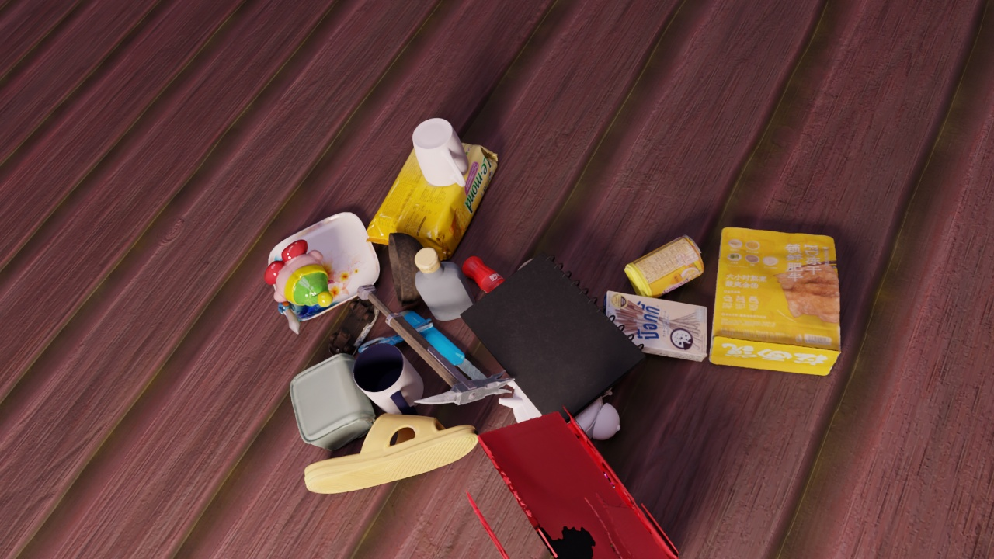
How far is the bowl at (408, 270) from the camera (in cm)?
116.2
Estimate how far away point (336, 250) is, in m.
1.250
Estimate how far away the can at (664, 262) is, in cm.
108.2
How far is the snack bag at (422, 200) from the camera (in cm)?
125.2
